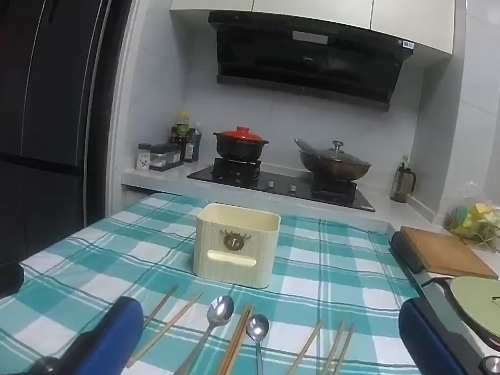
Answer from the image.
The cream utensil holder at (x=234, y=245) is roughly 16 cm across.
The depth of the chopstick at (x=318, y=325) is 51 cm.
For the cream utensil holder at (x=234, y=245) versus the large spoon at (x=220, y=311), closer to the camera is the large spoon.
